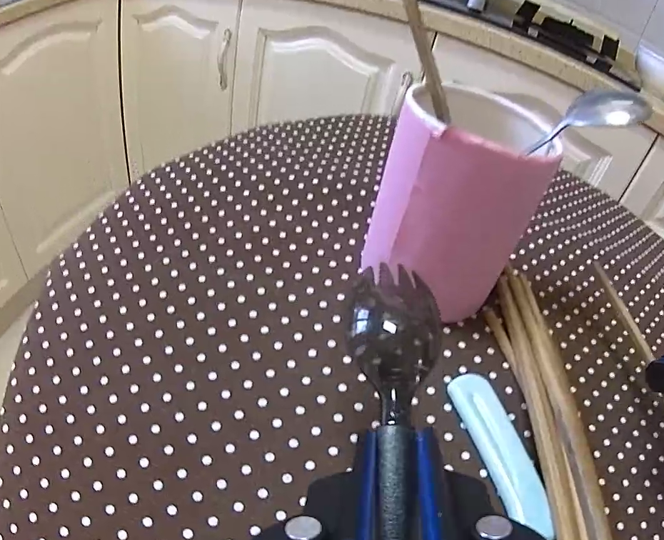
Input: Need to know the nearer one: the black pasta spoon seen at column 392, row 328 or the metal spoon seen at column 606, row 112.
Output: The black pasta spoon is closer.
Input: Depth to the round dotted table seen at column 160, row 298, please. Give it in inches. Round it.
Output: 9 inches from the camera.
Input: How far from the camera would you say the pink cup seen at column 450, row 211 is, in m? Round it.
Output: About 0.18 metres from the camera.
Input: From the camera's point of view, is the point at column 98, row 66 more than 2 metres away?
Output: No.
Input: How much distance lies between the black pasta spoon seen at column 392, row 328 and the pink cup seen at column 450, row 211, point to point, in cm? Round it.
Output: It's about 7 centimetres.
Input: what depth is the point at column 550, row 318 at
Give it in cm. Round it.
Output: It's 25 centimetres away.
